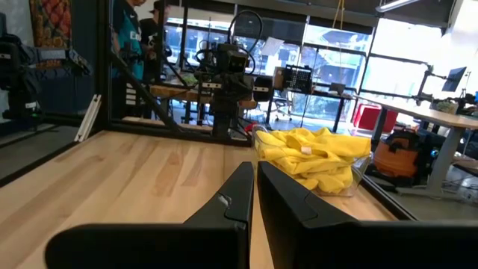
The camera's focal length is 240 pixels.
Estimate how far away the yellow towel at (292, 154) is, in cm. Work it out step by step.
Physical span ≈ 19.8 cm
Endpoints: (260, 149), (350, 164)
Span in the image = √((350 − 260)² + (164 − 149)²) = 91 px
Distance = focal length × physical span / span in the image = 240 × 19.8 / 91 = 52.2 cm
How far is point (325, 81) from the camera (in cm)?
473.4
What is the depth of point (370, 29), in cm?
453.4
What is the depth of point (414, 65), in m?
4.667
